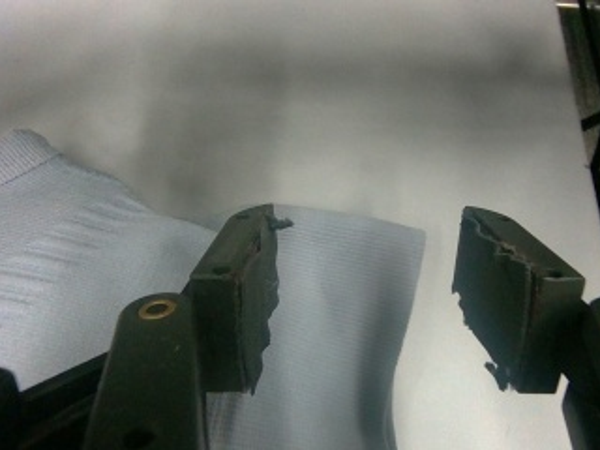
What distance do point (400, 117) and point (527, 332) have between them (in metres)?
0.14

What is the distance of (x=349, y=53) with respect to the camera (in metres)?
0.21

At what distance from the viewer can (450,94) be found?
7.64 inches

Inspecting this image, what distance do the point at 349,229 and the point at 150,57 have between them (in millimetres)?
140

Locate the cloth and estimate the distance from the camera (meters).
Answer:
[45,272], 0.166 meters

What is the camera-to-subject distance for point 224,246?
8.9cm

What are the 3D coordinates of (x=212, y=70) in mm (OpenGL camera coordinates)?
(-44, 79, -209)

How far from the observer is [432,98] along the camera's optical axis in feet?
0.64

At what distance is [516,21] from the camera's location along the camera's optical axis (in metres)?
0.21

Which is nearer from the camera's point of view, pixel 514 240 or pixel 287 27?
pixel 514 240

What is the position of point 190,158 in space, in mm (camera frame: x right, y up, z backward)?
(-51, 31, -193)

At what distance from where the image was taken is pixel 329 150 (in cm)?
18.9

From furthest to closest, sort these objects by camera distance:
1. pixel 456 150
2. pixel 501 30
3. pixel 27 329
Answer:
pixel 501 30, pixel 456 150, pixel 27 329

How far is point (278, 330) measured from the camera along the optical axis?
0.15 metres

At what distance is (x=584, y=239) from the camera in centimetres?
16.5

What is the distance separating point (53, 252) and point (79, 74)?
100mm

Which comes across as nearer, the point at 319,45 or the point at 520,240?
the point at 520,240

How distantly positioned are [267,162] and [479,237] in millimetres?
116
